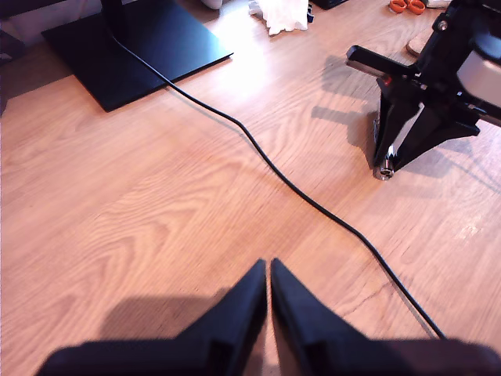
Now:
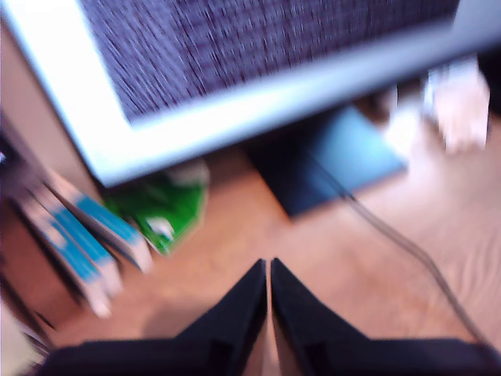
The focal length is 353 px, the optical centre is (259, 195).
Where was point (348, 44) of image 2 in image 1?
out of view
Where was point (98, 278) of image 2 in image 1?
out of view
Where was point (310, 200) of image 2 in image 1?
[127, 88]
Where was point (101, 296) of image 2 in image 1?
out of view
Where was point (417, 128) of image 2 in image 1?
[246, 19]
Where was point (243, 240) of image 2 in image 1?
[47, 134]
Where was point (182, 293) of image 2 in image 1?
out of view
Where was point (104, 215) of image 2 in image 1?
out of view
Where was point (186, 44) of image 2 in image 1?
out of view
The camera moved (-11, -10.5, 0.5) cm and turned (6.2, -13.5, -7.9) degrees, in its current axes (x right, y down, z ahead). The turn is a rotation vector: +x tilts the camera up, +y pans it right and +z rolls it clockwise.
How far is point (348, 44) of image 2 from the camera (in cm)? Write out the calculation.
Match in image 1: out of view, so can't triangulate
Depth ≈ 33.9 cm
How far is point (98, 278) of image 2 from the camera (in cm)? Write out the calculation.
Match in image 1: out of view, so can't triangulate
Depth ≈ 36.3 cm
